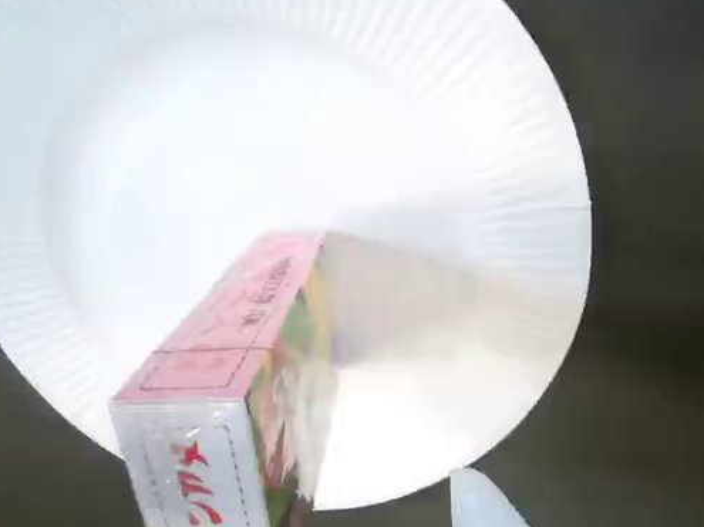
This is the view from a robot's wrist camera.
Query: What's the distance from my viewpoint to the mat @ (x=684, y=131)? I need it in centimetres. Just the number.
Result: 12.8
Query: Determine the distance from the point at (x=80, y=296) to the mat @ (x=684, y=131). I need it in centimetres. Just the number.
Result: 17.5
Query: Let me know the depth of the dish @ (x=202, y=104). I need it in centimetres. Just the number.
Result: 13.4
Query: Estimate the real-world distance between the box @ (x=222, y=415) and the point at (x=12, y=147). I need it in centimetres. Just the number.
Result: 11.6
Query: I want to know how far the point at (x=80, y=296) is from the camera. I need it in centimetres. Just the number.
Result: 15.2
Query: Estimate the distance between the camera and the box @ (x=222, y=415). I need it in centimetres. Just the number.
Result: 6.8
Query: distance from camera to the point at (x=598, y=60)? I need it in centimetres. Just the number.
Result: 12.5
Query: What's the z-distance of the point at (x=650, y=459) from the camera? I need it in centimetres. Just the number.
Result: 15.9
